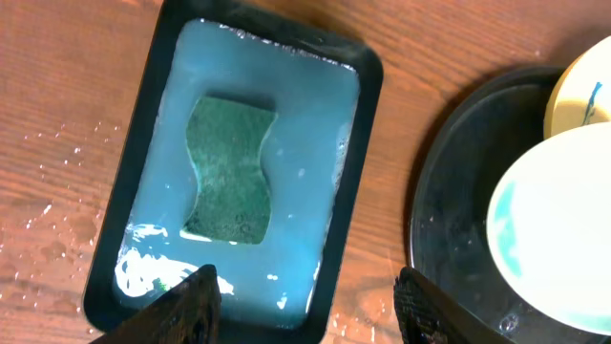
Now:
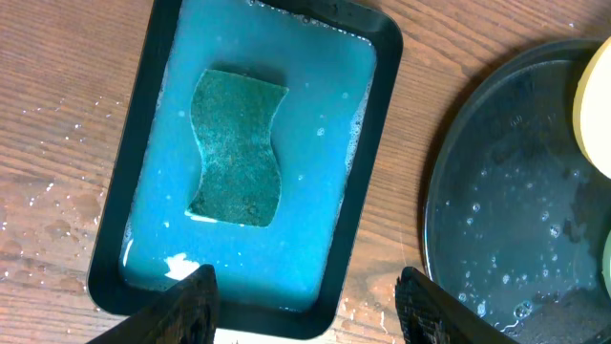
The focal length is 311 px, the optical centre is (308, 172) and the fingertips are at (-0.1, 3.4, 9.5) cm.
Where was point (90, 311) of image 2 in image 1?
[82, 332]
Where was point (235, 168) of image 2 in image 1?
[228, 189]
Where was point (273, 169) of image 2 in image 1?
[263, 189]
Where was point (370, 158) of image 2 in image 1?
[356, 177]
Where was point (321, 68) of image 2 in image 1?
[308, 94]
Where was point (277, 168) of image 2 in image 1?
[267, 188]
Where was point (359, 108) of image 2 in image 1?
[344, 131]
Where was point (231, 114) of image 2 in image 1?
[224, 138]
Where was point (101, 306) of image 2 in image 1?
[95, 325]
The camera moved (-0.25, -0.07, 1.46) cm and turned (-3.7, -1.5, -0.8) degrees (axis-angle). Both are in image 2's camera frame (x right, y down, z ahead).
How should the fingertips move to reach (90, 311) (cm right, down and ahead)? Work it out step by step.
Match in image 1: (82, 332)
Lens distortion: small
Corrected for the turn = (82, 332) rotated by (3.7, 1.5, 0.8) degrees = (99, 302)
Disparity in x = 99 − 90 = 9 px, too small to triangulate
Depth ≈ 25.1 cm
Right of the camera ≈ -17.9 cm
Down from the camera ≈ 11.3 cm
Offset = (right, down, depth) − fingertips = (-17.9, 11.3, 25.1) − (-0.1, 3.4, 9.5) = (-17.8, 7.9, 15.6) cm
Would closing now pinch that exact spot? no
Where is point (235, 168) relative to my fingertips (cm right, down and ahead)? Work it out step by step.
Match in image 1: (228, 189)
Lens distortion: small
Corrected for the turn = (228, 189) rotated by (3.7, 1.5, 0.8) degrees = (237, 168)
Disparity in x = 237 − 235 = 2 px, too small to triangulate
Depth ≈ 24.5 cm
Right of the camera = (x − centre x) × depth ÷ focal length = (235 − 308) × 24.5 ÷ 311 = -5.8 cm
Down from the camera = (y − centre y) × depth ÷ focal length = (168 − 172) × 24.5 ÷ 311 = -0.3 cm
Offset = (right, down, depth) − fingertips = (-5.8, -0.3, 24.5) − (-0.1, 3.4, 9.5) = (-5.7, -3.7, 15.0) cm
Would closing now pinch that exact spot? no
